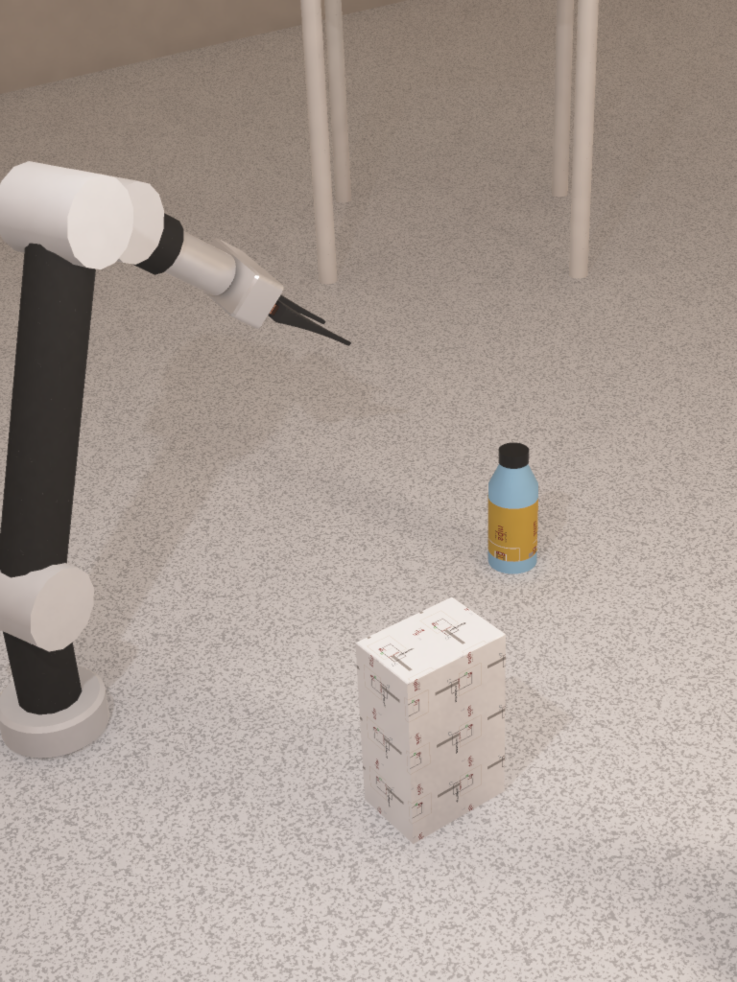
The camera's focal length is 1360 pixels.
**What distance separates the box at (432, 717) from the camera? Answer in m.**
1.02 m

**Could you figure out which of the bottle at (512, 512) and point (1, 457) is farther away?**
point (1, 457)

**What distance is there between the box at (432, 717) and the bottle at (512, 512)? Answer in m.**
0.37 m

